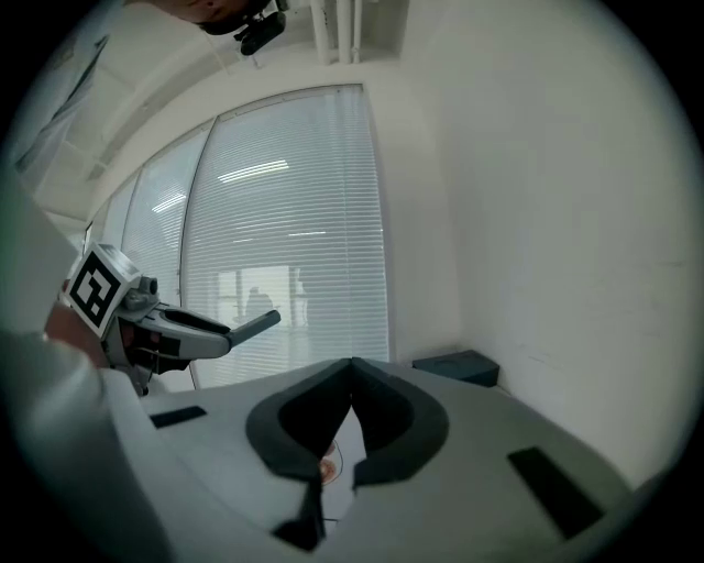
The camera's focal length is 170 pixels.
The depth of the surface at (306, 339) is 640 mm.
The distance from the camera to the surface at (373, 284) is 645 mm.
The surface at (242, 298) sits 647 mm from the camera.
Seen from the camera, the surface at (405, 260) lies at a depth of 622 mm.
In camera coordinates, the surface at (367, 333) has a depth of 640 mm.
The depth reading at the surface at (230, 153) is 670 mm.
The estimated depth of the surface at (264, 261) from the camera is 652 mm.
